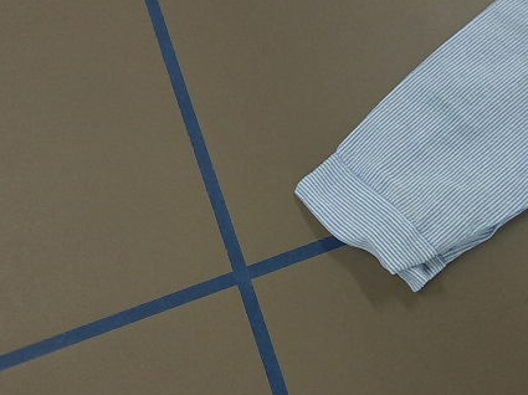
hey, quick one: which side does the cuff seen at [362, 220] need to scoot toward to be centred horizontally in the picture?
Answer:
left
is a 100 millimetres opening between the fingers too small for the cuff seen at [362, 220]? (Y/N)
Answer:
N.
